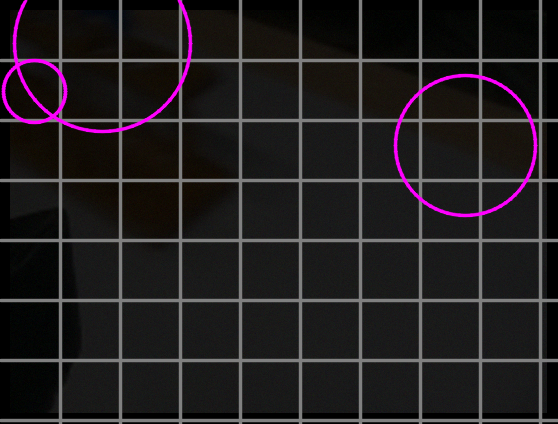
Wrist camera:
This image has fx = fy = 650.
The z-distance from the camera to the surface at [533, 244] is 14.3 inches.
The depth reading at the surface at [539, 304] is 13.0 inches.
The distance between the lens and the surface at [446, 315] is 12.9 inches.
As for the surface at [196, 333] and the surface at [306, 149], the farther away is the surface at [306, 149].
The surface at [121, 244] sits 15.0 inches from the camera.
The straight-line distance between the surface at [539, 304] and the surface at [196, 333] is 7.0 inches.
